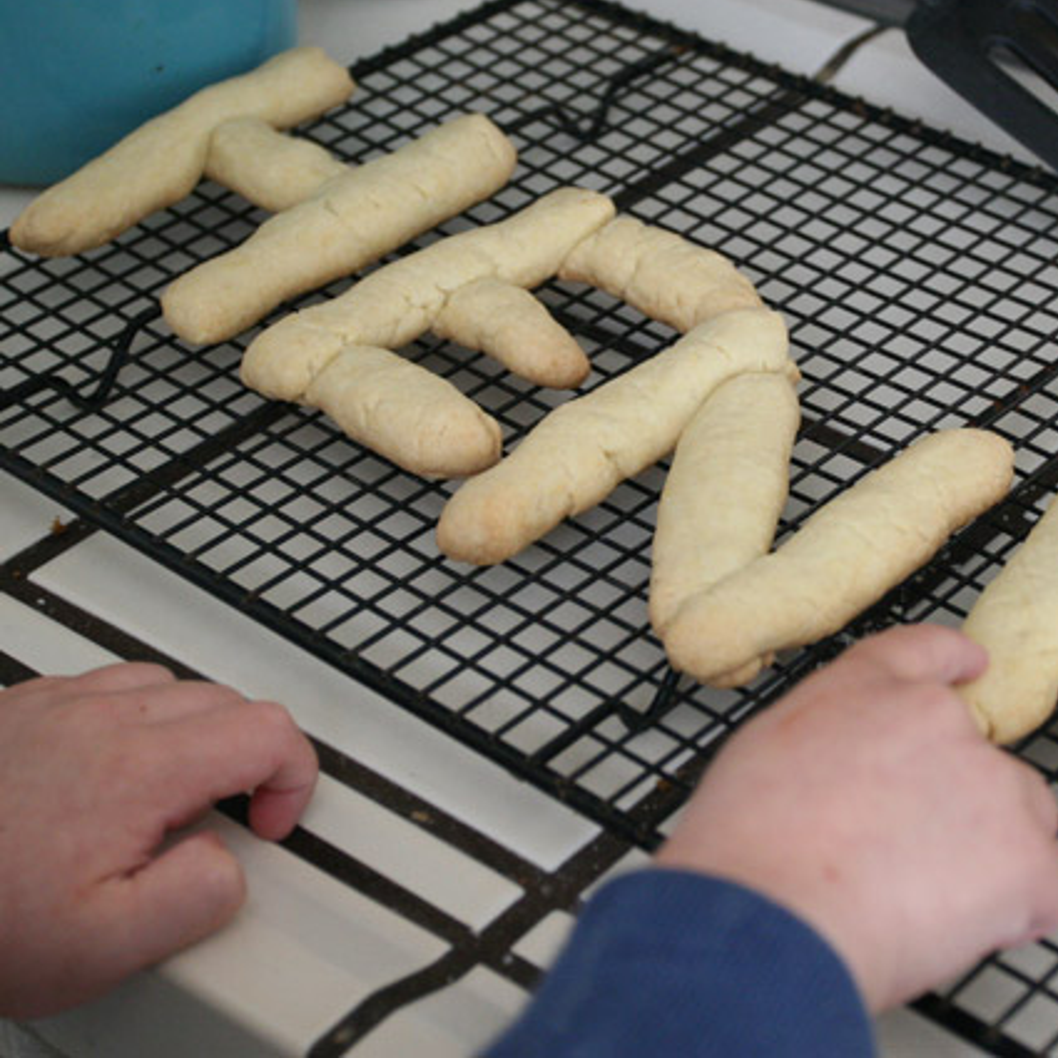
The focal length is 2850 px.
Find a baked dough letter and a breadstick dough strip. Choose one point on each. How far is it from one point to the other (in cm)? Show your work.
Baked dough letter: pixel (173, 153), depth ≈ 61.0 cm
Breadstick dough strip: pixel (421, 290), depth ≈ 57.2 cm
Offset across the image ≈ 6.6 cm
Depth offset = 61.0 - 57.2 = 3.8 cm
Distance = √(offset across the image² + depth offset²) = √(6.6² + 3.8²) = 7.6 cm
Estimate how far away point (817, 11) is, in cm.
71.9
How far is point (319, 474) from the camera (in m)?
0.55
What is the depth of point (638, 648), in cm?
51.6
